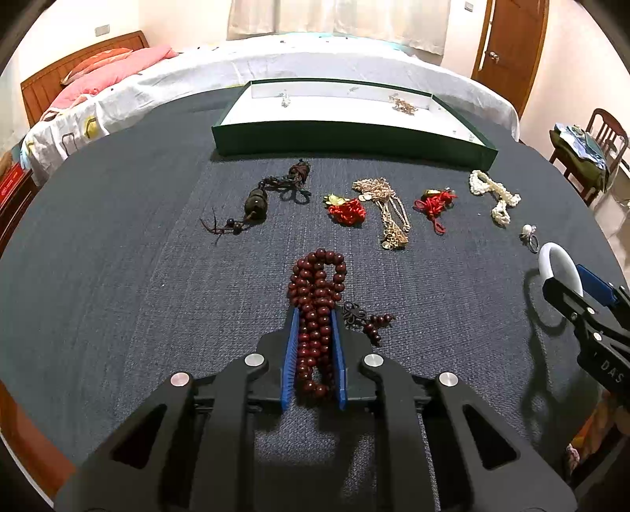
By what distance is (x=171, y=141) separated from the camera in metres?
0.25

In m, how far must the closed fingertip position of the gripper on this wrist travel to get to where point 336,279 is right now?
0.03

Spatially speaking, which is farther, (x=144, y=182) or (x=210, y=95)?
(x=210, y=95)

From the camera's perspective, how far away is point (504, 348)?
115 mm

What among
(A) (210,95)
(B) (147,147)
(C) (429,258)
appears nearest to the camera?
(C) (429,258)

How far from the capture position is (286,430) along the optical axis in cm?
9.3

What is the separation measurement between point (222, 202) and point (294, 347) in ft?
0.44

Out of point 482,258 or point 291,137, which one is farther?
point 291,137

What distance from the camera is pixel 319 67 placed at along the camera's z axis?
1.477ft

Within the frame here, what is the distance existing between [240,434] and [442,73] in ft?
2.39

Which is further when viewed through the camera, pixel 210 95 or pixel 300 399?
pixel 210 95

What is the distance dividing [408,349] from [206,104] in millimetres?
478

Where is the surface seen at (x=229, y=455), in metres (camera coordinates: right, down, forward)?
(-0.020, 0.046, 0.039)

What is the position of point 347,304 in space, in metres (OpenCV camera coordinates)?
(0.018, 0.028, 0.133)

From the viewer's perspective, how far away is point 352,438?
9.1cm

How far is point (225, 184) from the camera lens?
19.4 cm

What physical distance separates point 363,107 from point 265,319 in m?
0.34

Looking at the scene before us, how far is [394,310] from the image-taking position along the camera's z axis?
13.3 centimetres

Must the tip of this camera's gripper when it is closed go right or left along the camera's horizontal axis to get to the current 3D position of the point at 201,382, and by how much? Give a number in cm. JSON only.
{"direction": "left", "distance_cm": 3.8}

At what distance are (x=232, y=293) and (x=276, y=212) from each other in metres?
0.07

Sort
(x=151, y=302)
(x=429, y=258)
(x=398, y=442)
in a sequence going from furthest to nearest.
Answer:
(x=429, y=258) > (x=151, y=302) > (x=398, y=442)

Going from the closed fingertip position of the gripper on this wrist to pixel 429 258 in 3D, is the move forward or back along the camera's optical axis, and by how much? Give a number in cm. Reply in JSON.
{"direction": "forward", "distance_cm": 2.6}

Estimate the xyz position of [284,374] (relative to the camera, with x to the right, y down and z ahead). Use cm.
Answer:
(-1.0, 4.0, 7.3)

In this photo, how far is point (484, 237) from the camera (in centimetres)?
17.2

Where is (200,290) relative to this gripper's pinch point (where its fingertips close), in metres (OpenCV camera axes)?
(-0.070, -0.013, 0.005)

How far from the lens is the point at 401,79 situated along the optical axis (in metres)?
0.46
